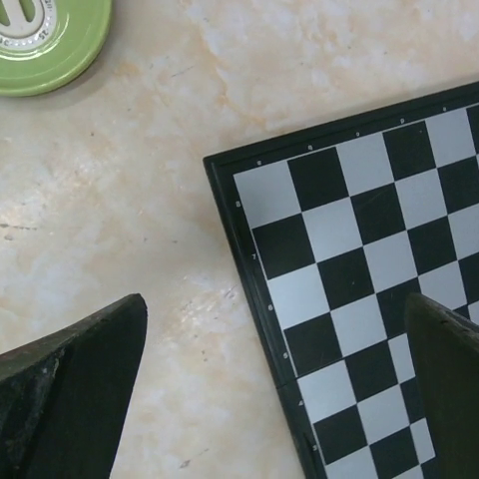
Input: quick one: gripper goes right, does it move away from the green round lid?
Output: yes
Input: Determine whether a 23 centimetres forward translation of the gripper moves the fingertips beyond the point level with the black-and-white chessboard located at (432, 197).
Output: yes
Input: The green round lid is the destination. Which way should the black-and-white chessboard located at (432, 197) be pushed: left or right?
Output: left
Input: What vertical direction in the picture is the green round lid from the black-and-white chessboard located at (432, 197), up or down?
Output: up
